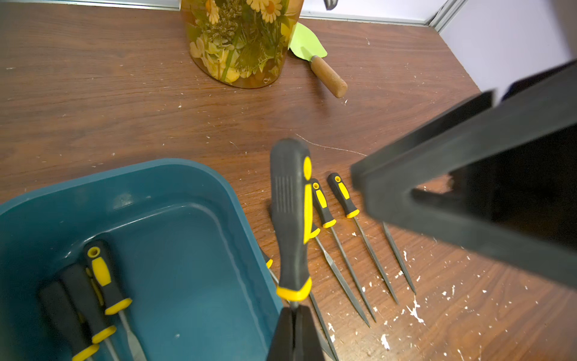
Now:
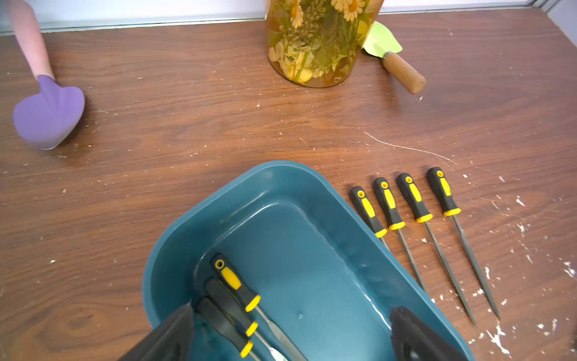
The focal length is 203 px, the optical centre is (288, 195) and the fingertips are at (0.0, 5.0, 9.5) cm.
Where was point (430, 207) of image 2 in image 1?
[357, 202]
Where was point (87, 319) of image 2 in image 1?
out of view
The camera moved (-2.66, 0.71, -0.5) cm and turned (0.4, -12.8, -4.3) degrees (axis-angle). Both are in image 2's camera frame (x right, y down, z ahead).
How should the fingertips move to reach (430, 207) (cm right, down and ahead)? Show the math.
In image 1: (357, 202)
Lens distortion: small
Without the rotation = (357, 202) rotated by (-0.4, 12.8, 4.3) degrees = (412, 212)
Parallax in x = 412 − 430 = -18 px
Pixels from centre = 412 − 288 = 124 px
Depth = (focal length × move right − pixels from centre × move ahead) / parallax = (203 × (-2.66) − 124 × (-0.5)) / (-18) = (-539.98 − (-62)) / (-18) = -477.98 / (-18) = 26.6 cm
Right of the camera ≈ 18.7 cm
Down from the camera ≈ 1.4 cm
Offset = (right, down, depth) − fingertips = (18.7, 1.4, 26.6) − (0.0, 5.0, 9.5) = (18.7, -3.6, 17.1) cm
Between the fingers? no
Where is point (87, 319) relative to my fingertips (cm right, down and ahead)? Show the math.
In image 1: out of view, so can't triangulate
Depth by eye ≈ 18.5 cm
Right of the camera ≈ -18.5 cm
Down from the camera ≈ 10.6 cm
Offset = (right, down, depth) − fingertips = (-18.5, 10.6, 18.5) − (0.0, 5.0, 9.5) = (-18.5, 5.6, 9.0) cm
Between the fingers? no
